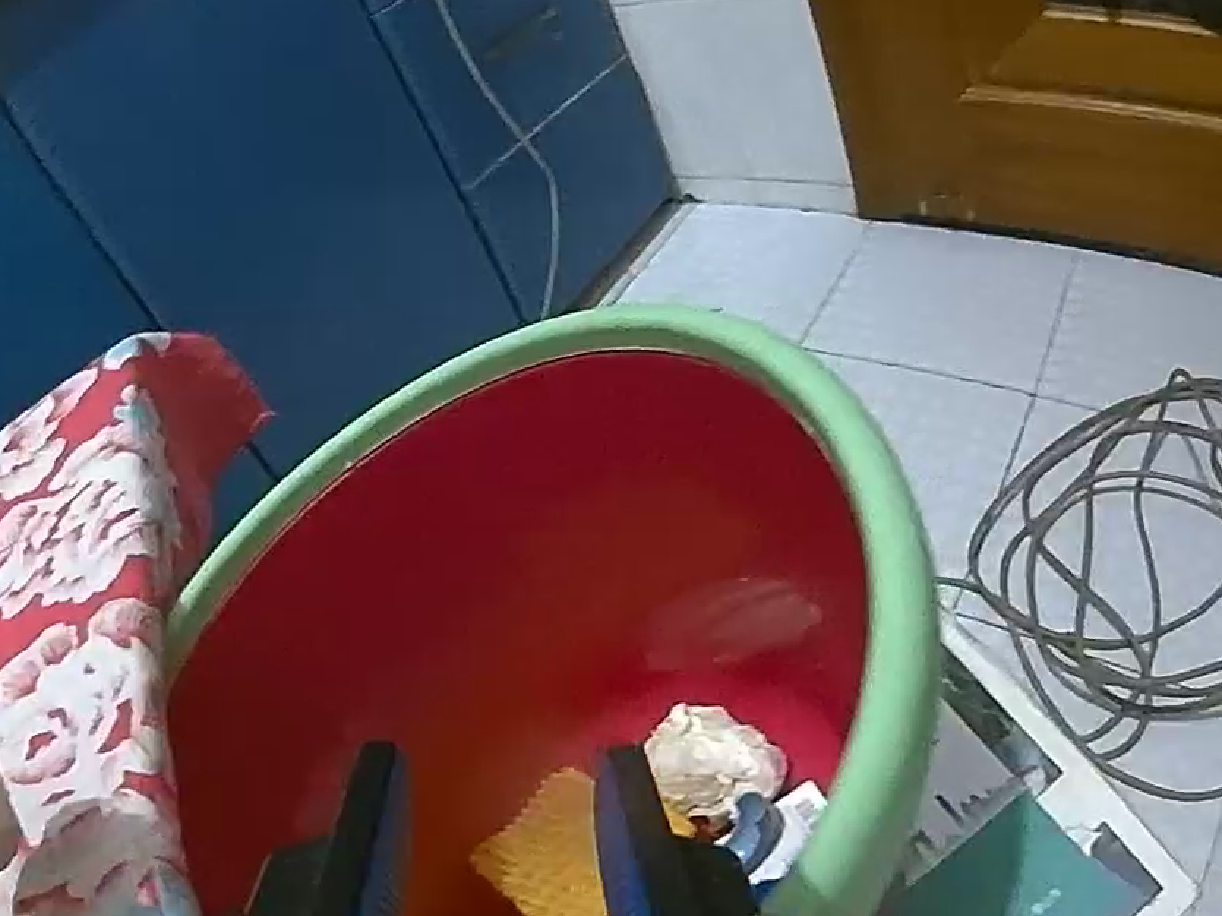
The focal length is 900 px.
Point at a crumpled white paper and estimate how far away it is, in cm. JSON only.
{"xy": [709, 751], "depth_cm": 40.3}
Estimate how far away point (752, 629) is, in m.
0.38
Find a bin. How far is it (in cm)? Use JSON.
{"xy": [891, 583], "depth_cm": 17.7}
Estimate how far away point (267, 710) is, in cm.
32.8
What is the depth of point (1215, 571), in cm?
63.0
